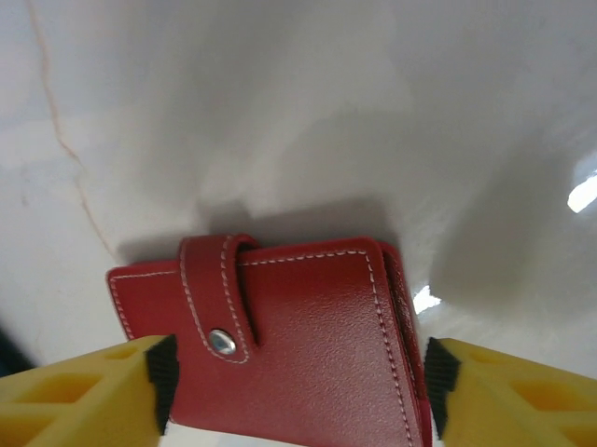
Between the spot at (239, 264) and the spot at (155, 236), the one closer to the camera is the spot at (239, 264).
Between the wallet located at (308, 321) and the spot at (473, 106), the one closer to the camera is the spot at (473, 106).
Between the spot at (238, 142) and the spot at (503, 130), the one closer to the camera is the spot at (503, 130).
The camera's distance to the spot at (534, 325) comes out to 3.8 inches.
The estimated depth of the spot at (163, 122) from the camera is 4.3 inches.
